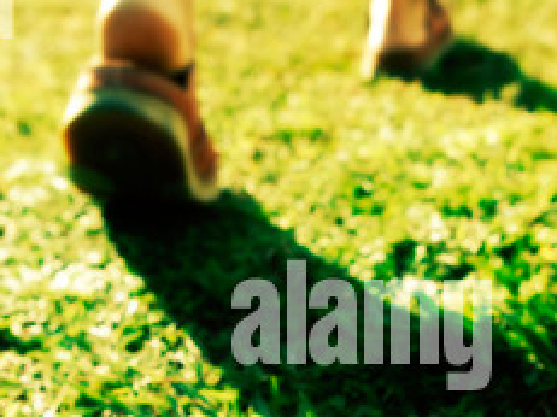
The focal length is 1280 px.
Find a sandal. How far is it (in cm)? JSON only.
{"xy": [138, 136], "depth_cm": 70.3}
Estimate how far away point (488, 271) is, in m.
0.71
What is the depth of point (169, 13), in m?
0.71
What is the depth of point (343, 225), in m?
0.77
